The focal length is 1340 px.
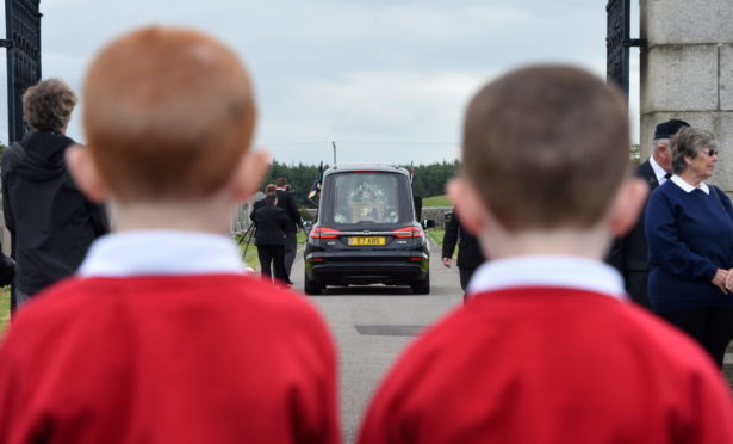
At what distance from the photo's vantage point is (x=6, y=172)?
261 inches

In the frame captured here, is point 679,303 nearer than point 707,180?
Yes

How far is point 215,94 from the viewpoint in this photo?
2127mm

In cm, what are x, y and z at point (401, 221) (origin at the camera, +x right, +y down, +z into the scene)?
(54, -1, 2098)

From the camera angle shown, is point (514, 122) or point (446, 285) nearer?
point (514, 122)

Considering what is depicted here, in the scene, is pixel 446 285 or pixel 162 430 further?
pixel 446 285

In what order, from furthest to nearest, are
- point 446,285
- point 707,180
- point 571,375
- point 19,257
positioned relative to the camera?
point 446,285 → point 707,180 → point 19,257 → point 571,375

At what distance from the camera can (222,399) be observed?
6.88 ft

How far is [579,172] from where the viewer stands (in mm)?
2074

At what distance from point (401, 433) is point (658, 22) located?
892 cm

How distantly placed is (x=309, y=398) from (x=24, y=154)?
4646mm

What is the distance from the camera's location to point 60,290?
85.6 inches

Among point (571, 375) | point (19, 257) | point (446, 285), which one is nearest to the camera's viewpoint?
point (571, 375)

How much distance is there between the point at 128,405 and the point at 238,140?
457mm

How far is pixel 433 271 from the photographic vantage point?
30250mm

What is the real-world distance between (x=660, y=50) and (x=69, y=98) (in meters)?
5.66

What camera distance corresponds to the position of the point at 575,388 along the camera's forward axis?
2.06m

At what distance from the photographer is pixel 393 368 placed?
2.22m

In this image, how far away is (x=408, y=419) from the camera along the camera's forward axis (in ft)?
7.00

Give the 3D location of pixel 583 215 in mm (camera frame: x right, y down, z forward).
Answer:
(341, -10, 2109)

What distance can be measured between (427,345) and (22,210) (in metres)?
4.69

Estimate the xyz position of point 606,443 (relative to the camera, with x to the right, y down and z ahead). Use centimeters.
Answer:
(37, 34, 205)

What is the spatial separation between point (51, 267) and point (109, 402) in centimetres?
445
